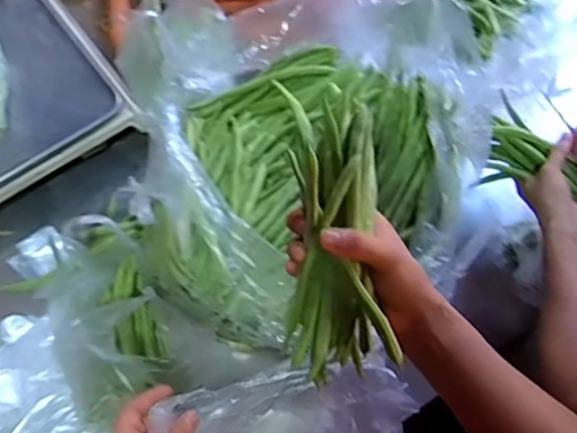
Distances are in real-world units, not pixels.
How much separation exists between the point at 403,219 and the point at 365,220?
9.51 inches

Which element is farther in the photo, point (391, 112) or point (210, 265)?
point (391, 112)

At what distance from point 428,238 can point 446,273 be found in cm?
5.0

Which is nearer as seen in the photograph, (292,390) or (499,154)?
(292,390)

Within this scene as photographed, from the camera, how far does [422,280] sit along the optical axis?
0.452 m

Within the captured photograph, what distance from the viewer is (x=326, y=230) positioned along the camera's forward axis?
0.425m

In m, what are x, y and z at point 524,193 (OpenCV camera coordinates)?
(0.284, -0.027, 0.710)

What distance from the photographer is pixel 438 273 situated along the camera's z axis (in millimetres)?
603

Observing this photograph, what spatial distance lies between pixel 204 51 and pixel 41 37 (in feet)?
0.689

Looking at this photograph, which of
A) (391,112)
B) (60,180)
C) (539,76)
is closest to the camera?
(391,112)

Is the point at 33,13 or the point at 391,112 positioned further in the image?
the point at 33,13

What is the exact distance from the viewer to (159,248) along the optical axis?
603 millimetres

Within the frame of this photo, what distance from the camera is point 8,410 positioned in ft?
2.148

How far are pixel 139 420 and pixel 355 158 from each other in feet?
0.964

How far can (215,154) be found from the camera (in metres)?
0.646

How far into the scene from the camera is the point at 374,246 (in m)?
0.424

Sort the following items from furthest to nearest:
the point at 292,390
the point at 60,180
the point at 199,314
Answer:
1. the point at 60,180
2. the point at 199,314
3. the point at 292,390

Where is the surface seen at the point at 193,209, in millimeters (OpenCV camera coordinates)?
(-91, -6, 563)

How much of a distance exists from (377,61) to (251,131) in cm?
21.2

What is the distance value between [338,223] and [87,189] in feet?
1.548

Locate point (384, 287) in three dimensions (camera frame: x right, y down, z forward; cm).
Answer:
(7.2, 5.3, 44.2)

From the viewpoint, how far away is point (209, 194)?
53.9cm

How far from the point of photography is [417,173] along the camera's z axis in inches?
26.45
